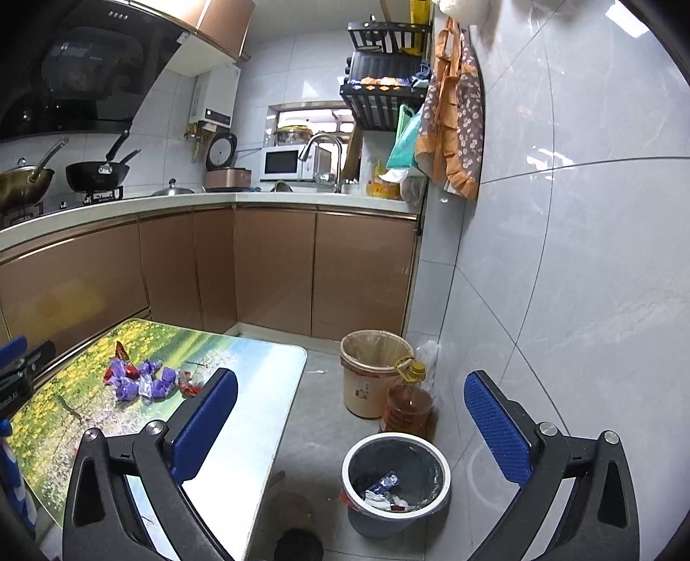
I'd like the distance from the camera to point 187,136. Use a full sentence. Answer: The z-distance from the camera to point 187,136 is 126.2 centimeters.
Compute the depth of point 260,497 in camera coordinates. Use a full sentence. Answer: Seen from the camera, point 260,497 lies at a depth of 24.8 centimeters.
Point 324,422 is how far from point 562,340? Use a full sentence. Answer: The segment joining point 562,340 and point 324,422 has a length of 88.0 centimeters.
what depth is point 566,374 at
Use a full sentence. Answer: Along the camera's viewing axis, point 566,374 is 23.1 centimeters out.
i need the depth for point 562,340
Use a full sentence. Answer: The range from the camera to point 562,340 is 25.6 centimeters.
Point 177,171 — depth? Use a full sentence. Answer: Point 177,171 has a depth from the camera of 129.4 centimeters.
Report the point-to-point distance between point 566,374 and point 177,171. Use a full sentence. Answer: The distance of point 566,374 from point 177,171 is about 194.0 centimeters.
